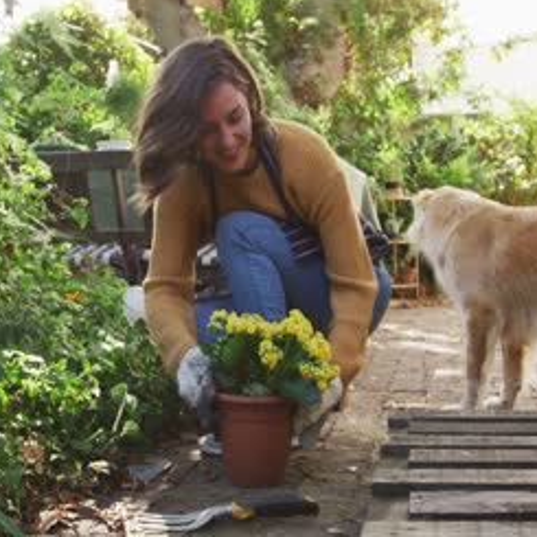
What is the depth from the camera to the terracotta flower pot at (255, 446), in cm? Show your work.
Opposite edges: (255, 395), (255, 487)
Physical span across the line of sight ≈ 26.8 cm
Span in the image = 487 - 395 = 92 px
Focal length ≈ 1080 px
Distance = focal length × physical span / span in the image = 1080 × 26.8 / 92 = 314.6 cm
